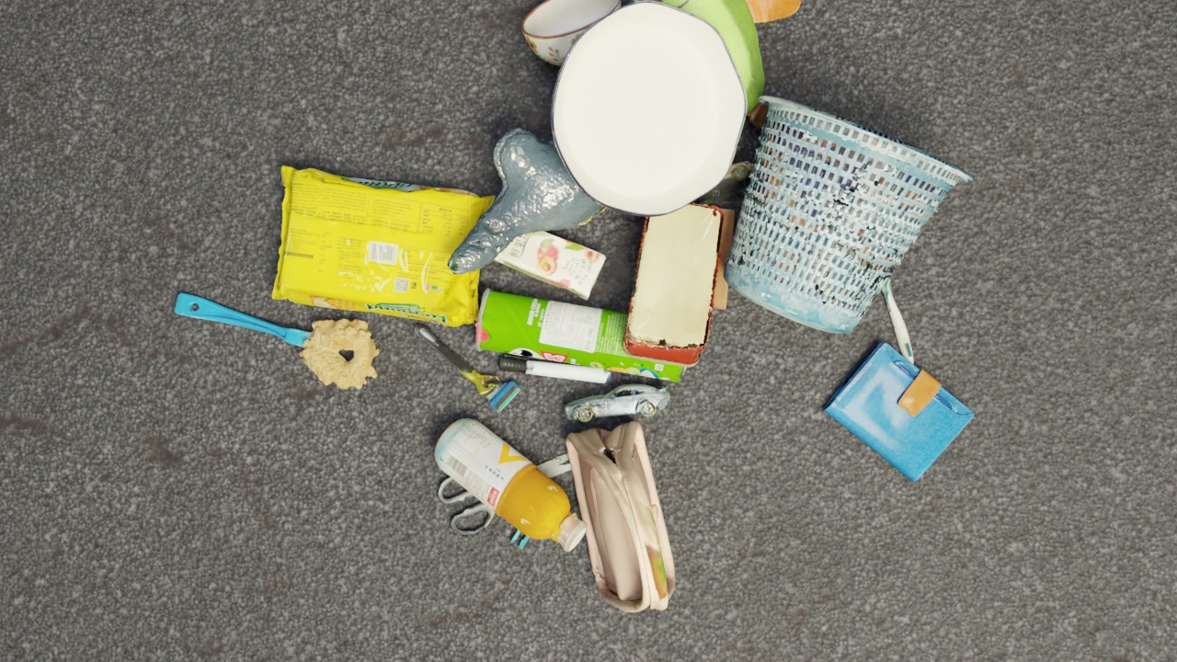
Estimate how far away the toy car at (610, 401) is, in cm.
95.4
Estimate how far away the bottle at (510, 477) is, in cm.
92.9
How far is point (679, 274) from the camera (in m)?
0.852
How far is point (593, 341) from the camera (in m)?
0.911
